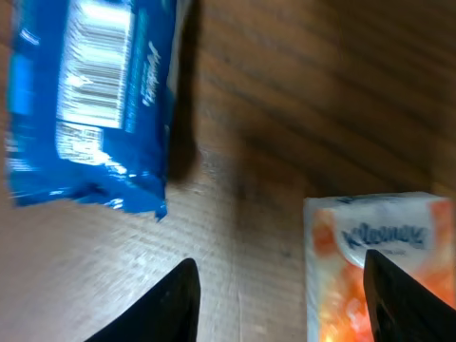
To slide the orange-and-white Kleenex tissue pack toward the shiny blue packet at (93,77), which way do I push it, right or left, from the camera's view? left
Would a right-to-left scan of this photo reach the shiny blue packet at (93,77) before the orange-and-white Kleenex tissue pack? no
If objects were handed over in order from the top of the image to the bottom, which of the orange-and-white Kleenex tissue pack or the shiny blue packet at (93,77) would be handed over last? the orange-and-white Kleenex tissue pack
